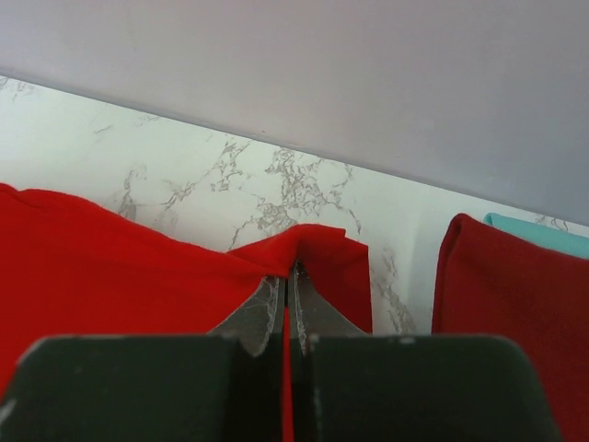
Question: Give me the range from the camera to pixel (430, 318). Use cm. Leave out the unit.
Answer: 19.0

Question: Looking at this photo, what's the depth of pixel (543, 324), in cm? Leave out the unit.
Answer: 12.9

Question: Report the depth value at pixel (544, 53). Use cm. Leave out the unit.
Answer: 14.8

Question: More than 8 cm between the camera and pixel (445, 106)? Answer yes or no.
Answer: Yes.

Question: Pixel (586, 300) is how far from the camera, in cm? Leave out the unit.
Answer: 13.0

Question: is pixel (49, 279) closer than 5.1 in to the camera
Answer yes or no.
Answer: No.

